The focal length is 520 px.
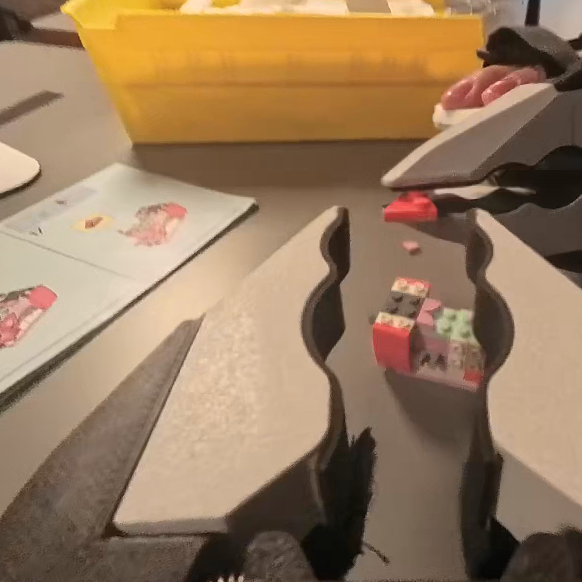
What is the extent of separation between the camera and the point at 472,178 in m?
0.152

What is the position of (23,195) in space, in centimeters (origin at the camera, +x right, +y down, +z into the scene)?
(-17.0, -6.6, 40.2)

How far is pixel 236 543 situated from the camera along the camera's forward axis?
0.068m

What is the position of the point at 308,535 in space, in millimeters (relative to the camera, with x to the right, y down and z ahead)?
(9, 86, 194)

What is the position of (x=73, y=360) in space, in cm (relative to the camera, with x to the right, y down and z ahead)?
(-9.5, 3.0, 27.6)

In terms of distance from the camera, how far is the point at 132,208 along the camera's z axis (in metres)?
0.374

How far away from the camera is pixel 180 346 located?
9.5cm

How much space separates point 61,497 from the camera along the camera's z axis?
0.075 meters

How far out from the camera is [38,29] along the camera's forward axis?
684mm

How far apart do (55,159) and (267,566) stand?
1.417ft

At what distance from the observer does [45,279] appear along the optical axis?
32.3cm

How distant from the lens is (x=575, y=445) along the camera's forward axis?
6.6 cm

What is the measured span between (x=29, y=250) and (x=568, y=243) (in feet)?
0.986

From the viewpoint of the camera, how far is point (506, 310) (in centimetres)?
9.1
